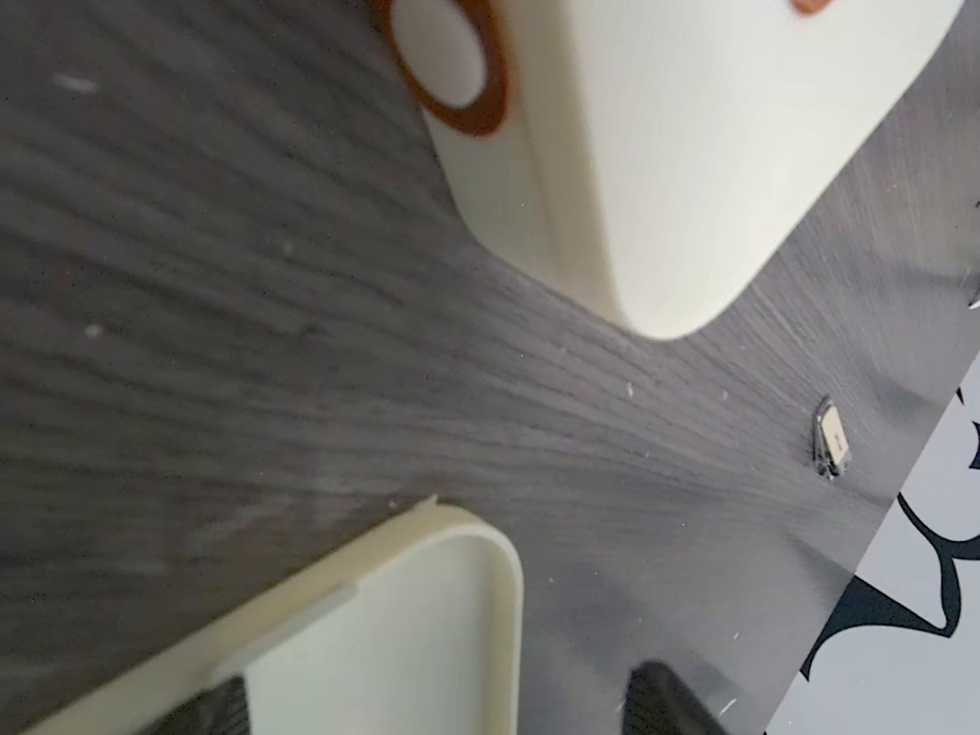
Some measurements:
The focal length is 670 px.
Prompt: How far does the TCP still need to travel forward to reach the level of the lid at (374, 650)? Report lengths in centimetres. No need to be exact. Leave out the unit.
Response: 2

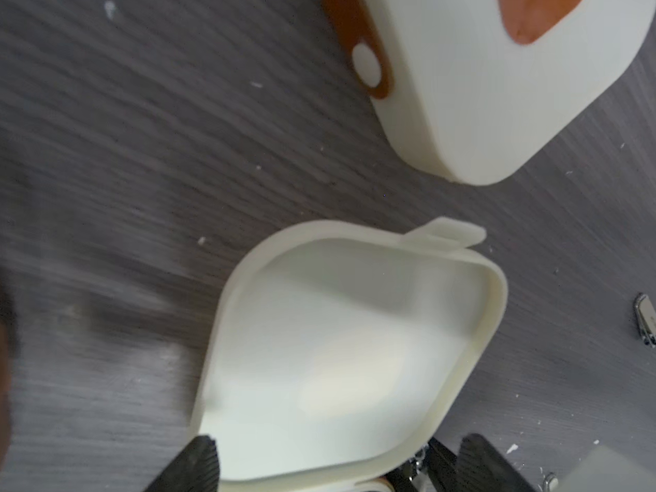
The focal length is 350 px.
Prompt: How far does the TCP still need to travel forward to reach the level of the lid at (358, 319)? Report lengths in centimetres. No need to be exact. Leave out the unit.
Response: 4

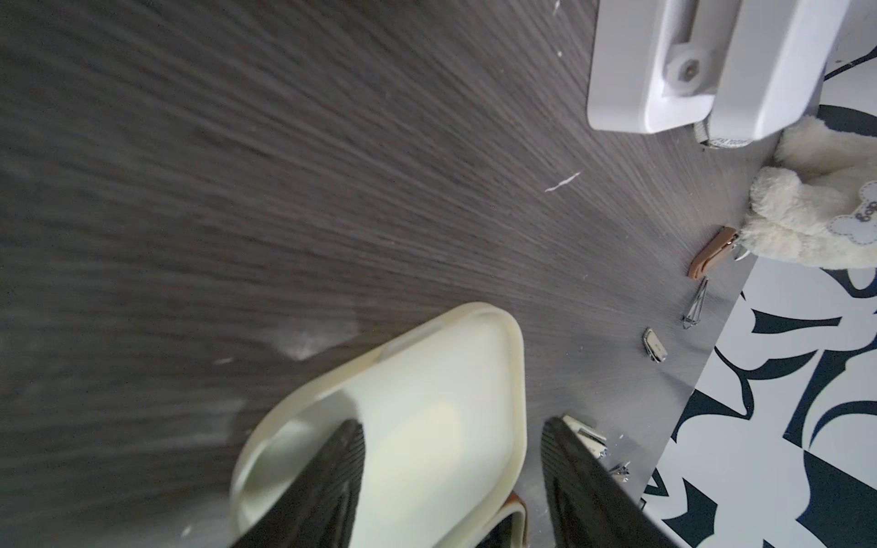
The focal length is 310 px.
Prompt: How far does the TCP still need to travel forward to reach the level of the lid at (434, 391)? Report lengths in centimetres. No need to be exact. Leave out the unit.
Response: 2

